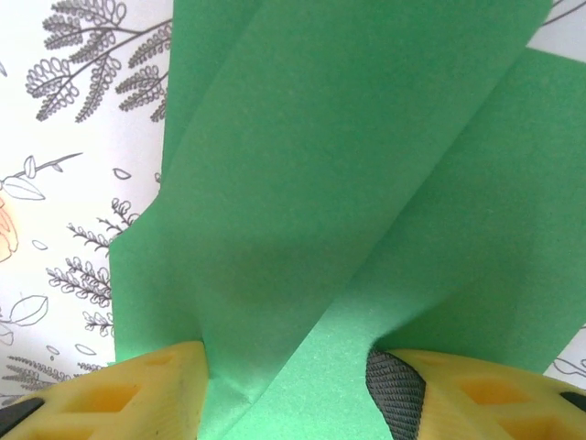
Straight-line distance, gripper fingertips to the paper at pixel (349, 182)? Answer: 5.0 cm
